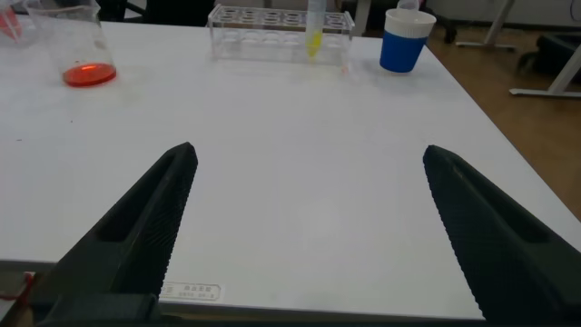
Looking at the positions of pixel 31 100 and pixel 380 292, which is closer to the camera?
pixel 380 292

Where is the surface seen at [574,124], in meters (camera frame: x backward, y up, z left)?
(-1.784, 0.255, -1.748)

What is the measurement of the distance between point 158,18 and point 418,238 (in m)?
1.192

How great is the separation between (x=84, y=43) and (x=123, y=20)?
3.059ft

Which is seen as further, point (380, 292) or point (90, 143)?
point (90, 143)

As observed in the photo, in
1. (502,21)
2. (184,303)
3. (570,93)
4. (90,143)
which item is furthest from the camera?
(502,21)

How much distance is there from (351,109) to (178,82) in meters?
0.269

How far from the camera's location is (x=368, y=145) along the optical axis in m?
0.363

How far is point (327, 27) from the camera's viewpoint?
513 mm

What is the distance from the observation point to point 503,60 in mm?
2466

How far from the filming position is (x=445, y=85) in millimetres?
489

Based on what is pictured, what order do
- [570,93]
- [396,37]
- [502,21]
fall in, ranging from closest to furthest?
[396,37] < [570,93] < [502,21]

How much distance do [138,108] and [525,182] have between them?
0.487m

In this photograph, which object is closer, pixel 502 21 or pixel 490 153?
pixel 490 153

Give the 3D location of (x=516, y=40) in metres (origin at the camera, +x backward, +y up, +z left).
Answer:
(-2.885, 1.249, -2.264)

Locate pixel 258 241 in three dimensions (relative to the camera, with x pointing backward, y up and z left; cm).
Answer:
(-25.9, -6.5, 2.6)

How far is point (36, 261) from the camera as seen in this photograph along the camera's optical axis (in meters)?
0.232

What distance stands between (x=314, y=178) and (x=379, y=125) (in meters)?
0.140

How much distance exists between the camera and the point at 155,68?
487 mm

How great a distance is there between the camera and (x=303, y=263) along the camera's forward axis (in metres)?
0.245

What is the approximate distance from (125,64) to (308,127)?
341mm

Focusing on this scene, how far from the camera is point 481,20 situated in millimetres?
3148

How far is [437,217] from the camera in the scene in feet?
0.940
